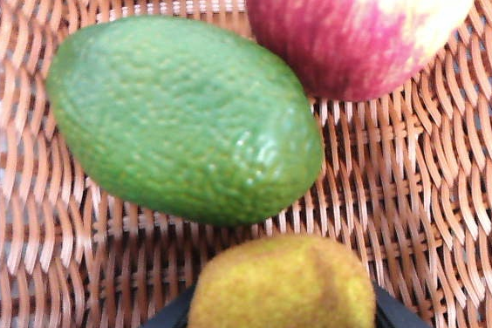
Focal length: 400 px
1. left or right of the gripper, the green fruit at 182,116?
Left.
